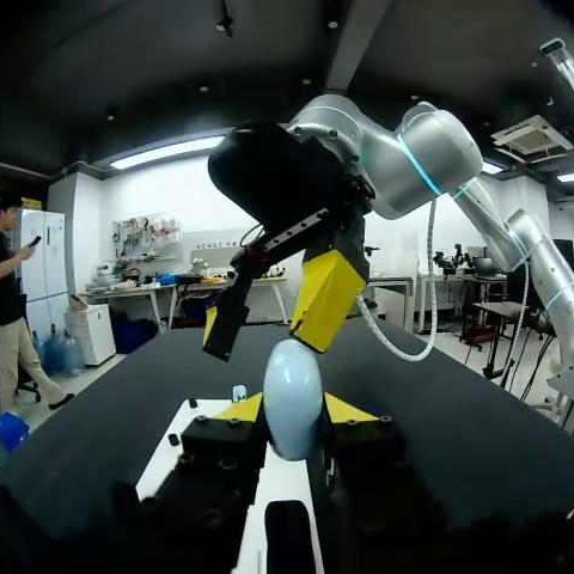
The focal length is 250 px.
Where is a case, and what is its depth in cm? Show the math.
Position in the image: (292, 398)
Edges: (263, 400), (322, 400)
Size in the image = 322 − 263 = 59 px
Real size ≈ 2.3 cm
Depth = focal length × real size / size in the image = 250 × 2.3 / 59 = 9.7 cm
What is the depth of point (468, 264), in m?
2.762
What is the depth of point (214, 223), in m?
2.941
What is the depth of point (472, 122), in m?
2.347
